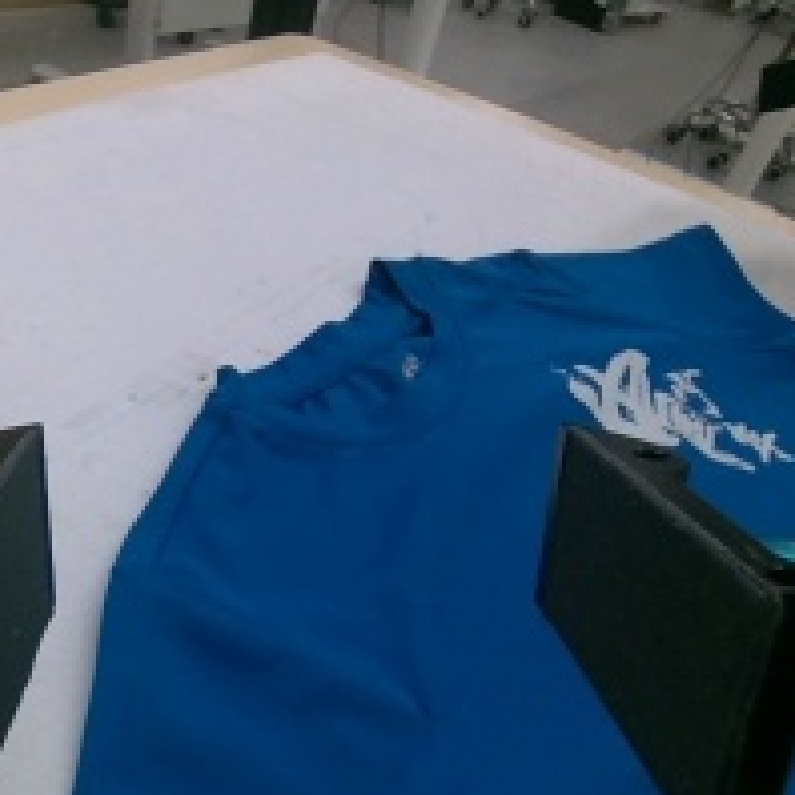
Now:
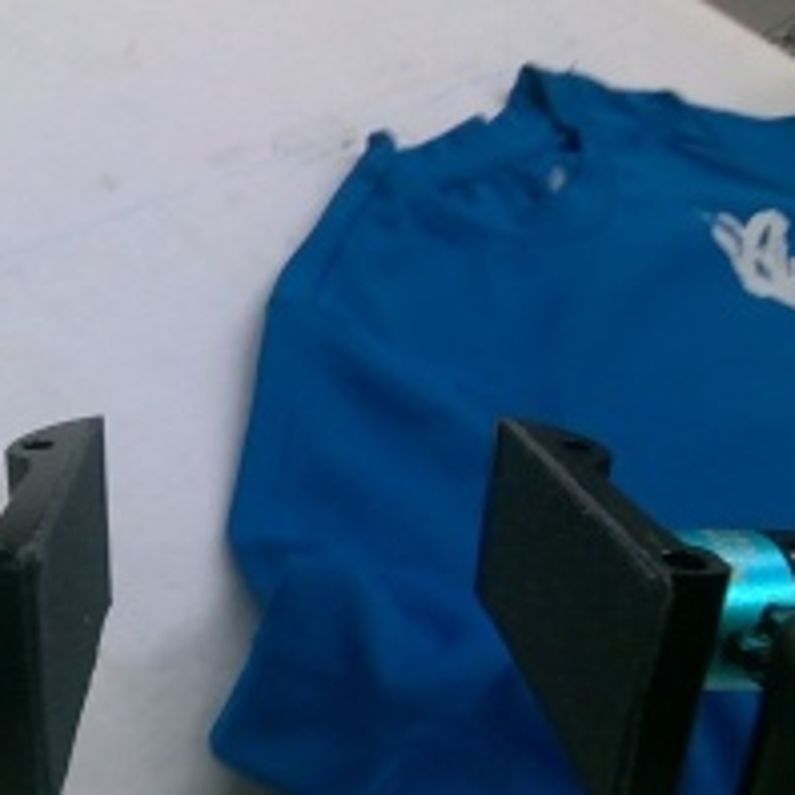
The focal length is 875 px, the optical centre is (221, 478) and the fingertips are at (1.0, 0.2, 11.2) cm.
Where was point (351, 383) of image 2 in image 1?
[194, 642]
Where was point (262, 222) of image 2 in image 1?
[117, 480]
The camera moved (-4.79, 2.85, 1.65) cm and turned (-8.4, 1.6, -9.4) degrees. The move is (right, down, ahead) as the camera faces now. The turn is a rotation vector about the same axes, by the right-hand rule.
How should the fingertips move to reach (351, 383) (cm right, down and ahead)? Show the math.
In image 1: (194, 642)
Lens distortion: small
Corrected for the turn = (194, 642) rotated by (8.4, -1.6, 9.4) degrees = (155, 504)
Parallax in x = 155 - 351 = -196 px
Pixels from centre = 155 - 221 = -66 px
Depth = (focal length * move right - pixels from centre * move ahead) / parallax = (875 * (-4.79) - (-66) * 1.65) / (-196) = (-4191.25 - (-108.9)) / (-196) = -4082.35 / (-196) = 20.8 cm
Right of the camera = (x - centre x) * depth / focal length = (351 - 221) * 20.8 / 875 = 3.1 cm
Down from the camera = (y - centre y) * depth / focal length = (383 - 478) * 20.8 / 875 = -2.3 cm
Offset = (right, down, depth) - fingertips = (3.1, -2.3, 20.8) - (1.0, 0.2, 11.2) = (2.1, -2.5, 9.6) cm
Would closing now pinch that exact spot? no
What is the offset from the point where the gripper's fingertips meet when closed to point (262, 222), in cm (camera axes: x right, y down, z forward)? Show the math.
In image 1: (117, 480)
Lens distortion: small
Corrected for the turn = (117, 480) rotated by (8.4, -1.6, 9.4) degrees = (103, 332)
Parallax in x = 103 - 262 = -159 px
Pixels from centre = 103 - 221 = -118 px
Depth = (focal length * move right - pixels from centre * move ahead) / parallax = (875 * (-4.79) - (-118) * 1.65) / (-159) = (-4191.25 - (-194.7)) / (-159) = -3996.55 / (-159) = 25.1 cm
Right of the camera = (x - centre x) * depth / focal length = (262 - 221) * 25.1 / 875 = 1.2 cm
Down from the camera = (y - centre y) * depth / focal length = (222 - 478) * 25.1 / 875 = -7.3 cm
Offset = (right, down, depth) - fingertips = (1.2, -7.3, 25.1) - (1.0, 0.2, 11.2) = (0.2, -7.5, 13.9) cm
Would closing now pinch that exact spot? no
